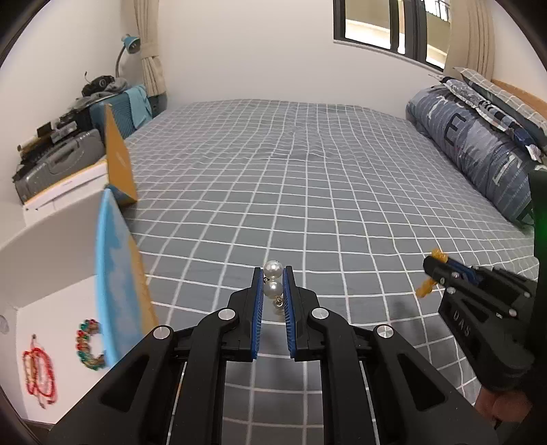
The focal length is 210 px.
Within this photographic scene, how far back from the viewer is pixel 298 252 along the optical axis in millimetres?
282

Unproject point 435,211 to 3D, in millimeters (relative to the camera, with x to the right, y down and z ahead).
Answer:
(370, -31, 372)

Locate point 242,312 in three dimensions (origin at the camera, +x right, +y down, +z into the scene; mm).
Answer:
(-12, 36, 81)

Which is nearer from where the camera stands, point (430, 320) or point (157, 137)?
point (430, 320)

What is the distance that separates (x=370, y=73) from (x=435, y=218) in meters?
0.921

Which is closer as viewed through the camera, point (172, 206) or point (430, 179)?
point (172, 206)

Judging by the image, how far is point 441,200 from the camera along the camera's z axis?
415 mm

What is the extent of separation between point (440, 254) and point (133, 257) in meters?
0.329

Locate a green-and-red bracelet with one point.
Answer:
(84, 345)

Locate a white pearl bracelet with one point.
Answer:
(272, 289)

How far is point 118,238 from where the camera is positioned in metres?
0.174

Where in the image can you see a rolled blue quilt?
(479,144)

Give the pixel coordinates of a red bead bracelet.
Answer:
[38, 371]

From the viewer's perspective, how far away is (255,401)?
0.140 meters

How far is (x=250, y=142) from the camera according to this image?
645 millimetres

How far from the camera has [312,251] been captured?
11.21 inches

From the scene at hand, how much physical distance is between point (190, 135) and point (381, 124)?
0.849m

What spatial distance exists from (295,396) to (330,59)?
48.17 inches

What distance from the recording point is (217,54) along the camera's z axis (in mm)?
820

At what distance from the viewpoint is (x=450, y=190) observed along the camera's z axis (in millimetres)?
465

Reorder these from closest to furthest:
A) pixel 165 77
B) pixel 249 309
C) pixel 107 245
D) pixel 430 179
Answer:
pixel 249 309 → pixel 107 245 → pixel 430 179 → pixel 165 77
